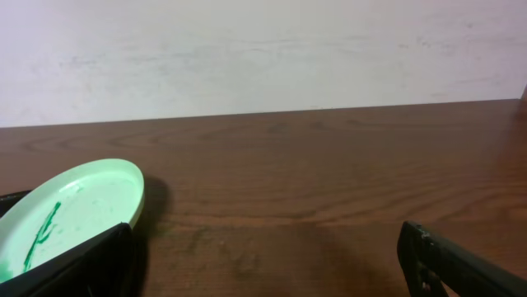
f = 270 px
The sideways correction needed to align the end effector with the plate at pixel [90, 198] is 226 mm to the left.
The camera is separated from the plate at pixel [90, 198] by 350 mm.
